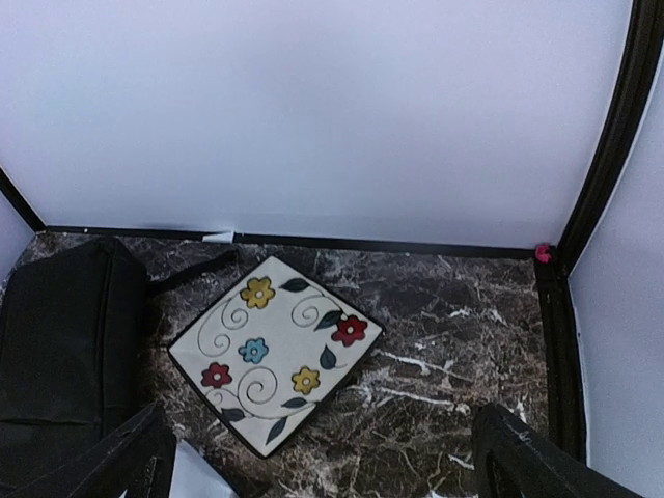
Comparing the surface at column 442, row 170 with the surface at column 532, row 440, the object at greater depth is the surface at column 442, row 170.
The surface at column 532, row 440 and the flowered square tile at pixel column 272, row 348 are 386 mm apart.
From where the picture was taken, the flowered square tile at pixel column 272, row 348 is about 426 mm away.
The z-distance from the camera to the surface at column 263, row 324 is 451 mm.
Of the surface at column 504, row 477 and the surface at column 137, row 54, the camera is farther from the surface at column 137, row 54.
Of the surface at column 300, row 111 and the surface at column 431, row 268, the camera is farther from the surface at column 431, row 268.
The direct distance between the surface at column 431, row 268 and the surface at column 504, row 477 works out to 414 mm.
